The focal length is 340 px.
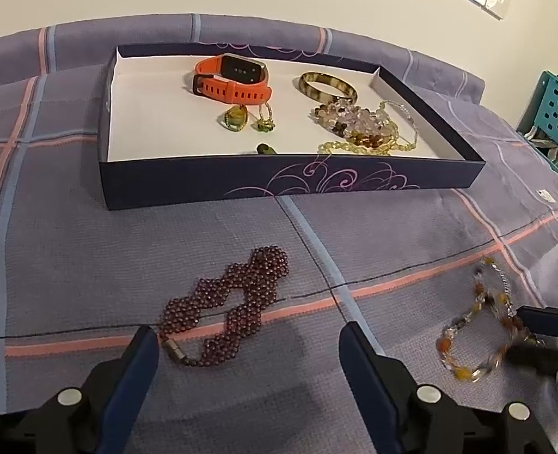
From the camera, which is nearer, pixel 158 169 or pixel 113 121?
pixel 158 169

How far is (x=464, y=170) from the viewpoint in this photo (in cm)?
25.0

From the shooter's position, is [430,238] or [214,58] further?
[214,58]

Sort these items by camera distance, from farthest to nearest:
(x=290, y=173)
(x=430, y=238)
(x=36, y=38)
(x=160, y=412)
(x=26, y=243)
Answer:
(x=36, y=38)
(x=430, y=238)
(x=290, y=173)
(x=26, y=243)
(x=160, y=412)

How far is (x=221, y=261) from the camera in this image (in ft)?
0.52

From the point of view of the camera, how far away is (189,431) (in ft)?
0.33

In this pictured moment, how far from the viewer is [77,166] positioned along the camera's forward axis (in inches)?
6.96

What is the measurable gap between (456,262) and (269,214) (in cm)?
12.9

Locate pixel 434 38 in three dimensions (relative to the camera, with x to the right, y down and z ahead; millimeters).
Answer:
(276, -327, 472)

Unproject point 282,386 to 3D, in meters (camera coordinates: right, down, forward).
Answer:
(0.002, 0.063, 0.123)

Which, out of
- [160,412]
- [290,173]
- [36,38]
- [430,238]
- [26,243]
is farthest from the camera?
[36,38]

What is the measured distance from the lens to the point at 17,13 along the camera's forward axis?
22.3 centimetres

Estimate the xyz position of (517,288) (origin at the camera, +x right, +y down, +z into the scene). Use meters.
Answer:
(0.181, 0.043, 0.202)

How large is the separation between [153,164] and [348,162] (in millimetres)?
112

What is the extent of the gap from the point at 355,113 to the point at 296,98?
5.7 cm

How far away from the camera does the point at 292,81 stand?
321mm

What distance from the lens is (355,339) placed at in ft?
0.34

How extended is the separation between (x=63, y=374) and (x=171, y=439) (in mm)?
49

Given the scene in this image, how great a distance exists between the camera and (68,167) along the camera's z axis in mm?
174

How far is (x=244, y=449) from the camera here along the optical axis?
4.01 inches

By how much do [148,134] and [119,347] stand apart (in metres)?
0.15

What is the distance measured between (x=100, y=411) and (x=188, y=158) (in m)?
0.12

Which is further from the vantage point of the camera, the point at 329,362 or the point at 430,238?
the point at 430,238
